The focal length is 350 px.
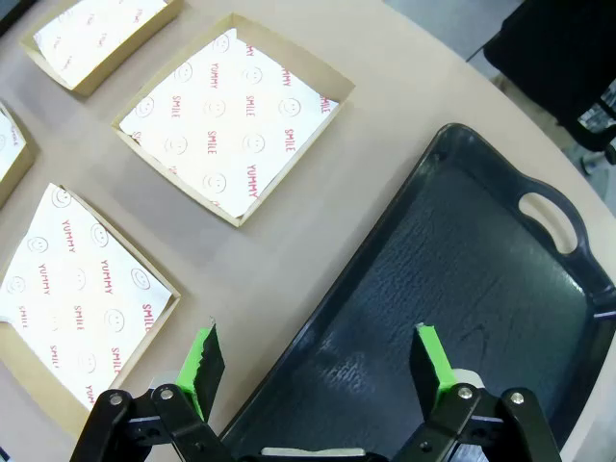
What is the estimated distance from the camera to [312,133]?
0.890 ft

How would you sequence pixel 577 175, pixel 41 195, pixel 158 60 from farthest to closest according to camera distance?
pixel 577 175 > pixel 158 60 > pixel 41 195

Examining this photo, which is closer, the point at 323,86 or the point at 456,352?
the point at 456,352

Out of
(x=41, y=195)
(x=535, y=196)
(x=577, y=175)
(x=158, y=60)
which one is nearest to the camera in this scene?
(x=41, y=195)

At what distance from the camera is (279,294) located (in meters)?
0.249

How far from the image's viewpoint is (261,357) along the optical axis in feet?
0.786

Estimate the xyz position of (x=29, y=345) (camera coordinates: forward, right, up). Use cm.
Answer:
(21.4, -23.3, -8.8)

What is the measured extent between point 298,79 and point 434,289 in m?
0.208

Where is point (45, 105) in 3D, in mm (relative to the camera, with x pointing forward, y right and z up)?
(246, -250, 127)

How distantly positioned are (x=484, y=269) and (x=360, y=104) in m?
0.176

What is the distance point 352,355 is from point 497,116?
0.885 ft

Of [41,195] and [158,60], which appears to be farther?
[158,60]

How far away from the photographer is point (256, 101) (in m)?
0.271

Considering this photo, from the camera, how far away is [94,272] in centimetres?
22.7

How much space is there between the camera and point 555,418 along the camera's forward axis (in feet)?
0.829

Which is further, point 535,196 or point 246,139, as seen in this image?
point 535,196

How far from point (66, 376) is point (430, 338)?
26.6 cm

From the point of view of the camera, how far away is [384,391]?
24.0cm

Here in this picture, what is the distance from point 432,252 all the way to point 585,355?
0.221 metres

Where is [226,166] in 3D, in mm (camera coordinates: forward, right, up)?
(259, -63, 56)

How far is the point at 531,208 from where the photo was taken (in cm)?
28.5

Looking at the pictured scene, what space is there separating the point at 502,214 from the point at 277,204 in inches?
7.83

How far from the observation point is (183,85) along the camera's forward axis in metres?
0.265
